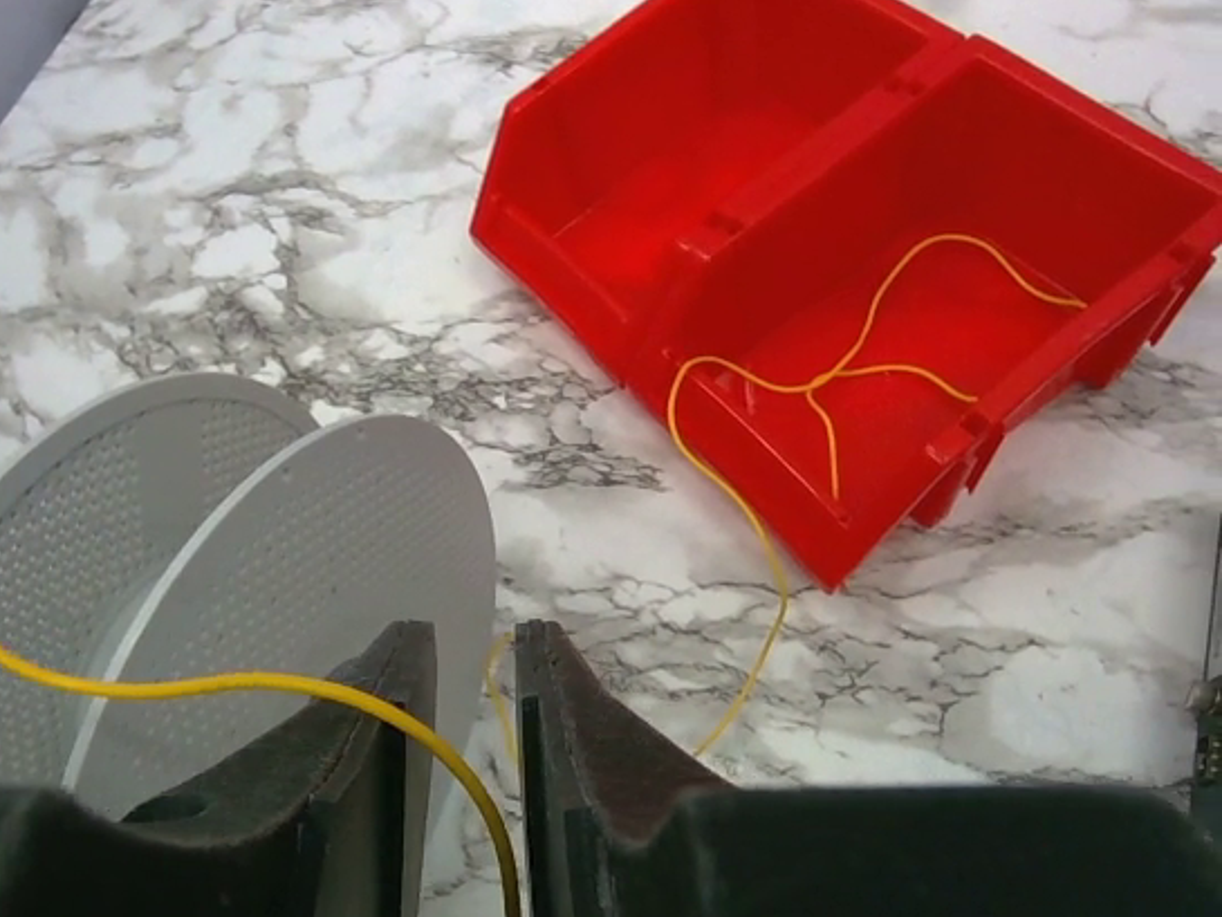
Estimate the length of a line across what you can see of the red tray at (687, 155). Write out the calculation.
Physical span ~ 18.3 cm
Edge pixels: (649, 405), (1003, 51)
Span in pixels = sqrt((1003 - 649)**2 + (405 - 51)**2) = 501 px
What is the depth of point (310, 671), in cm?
23.2
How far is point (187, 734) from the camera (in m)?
0.19
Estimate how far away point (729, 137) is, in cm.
43.9
